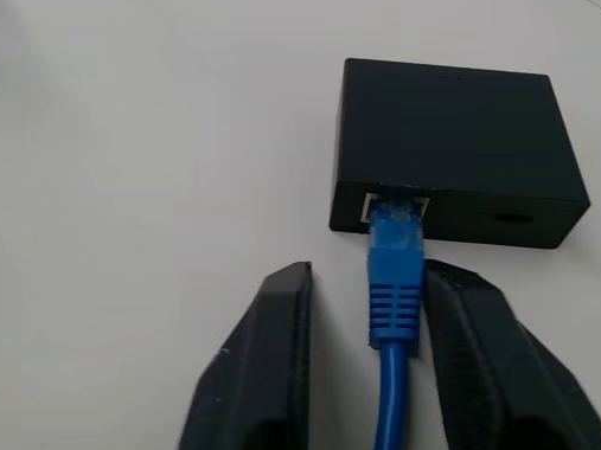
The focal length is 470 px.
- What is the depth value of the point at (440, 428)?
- Approx. 3 inches
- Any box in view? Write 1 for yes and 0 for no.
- 1
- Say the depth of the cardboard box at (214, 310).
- I don't see a cardboard box.
